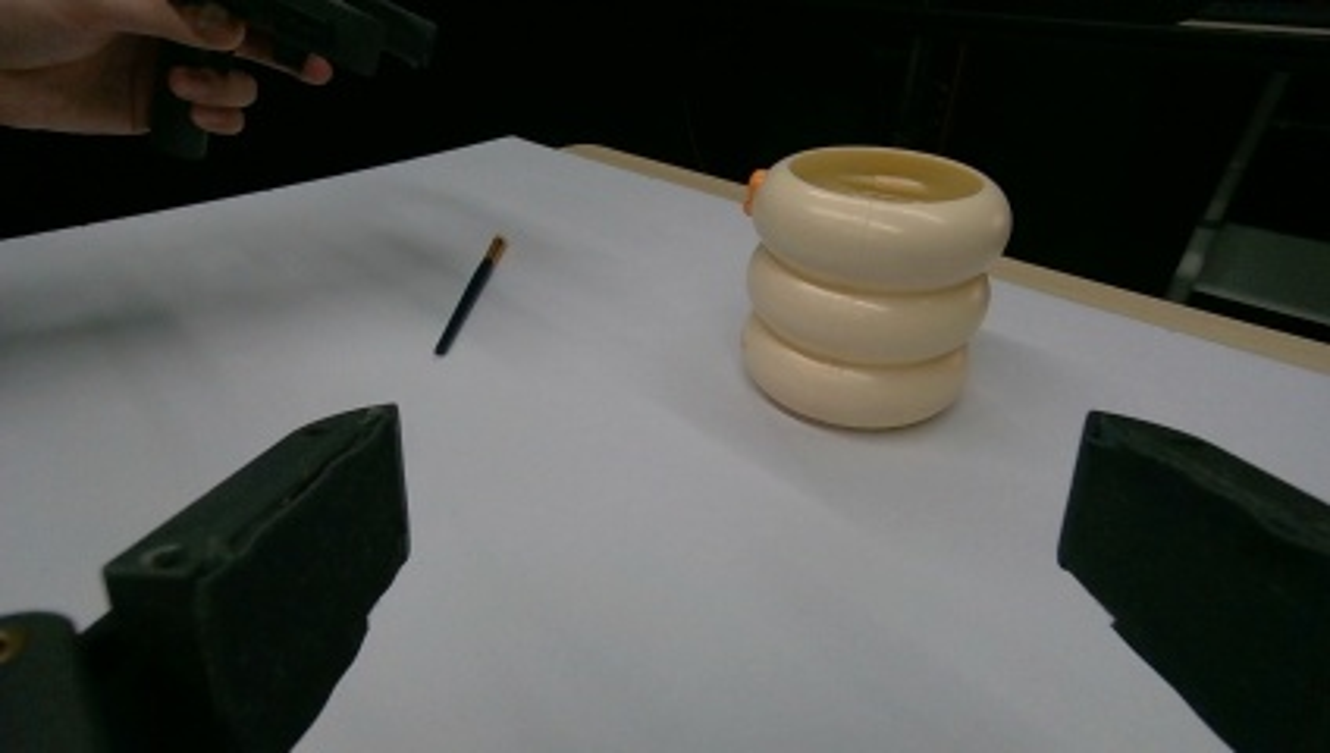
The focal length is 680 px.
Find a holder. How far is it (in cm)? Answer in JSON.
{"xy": [876, 290], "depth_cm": 25.6}
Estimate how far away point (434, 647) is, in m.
0.20
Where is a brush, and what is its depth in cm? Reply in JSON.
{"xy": [468, 296], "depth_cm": 39.6}
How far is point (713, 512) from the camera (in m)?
0.25
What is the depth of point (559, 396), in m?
0.32
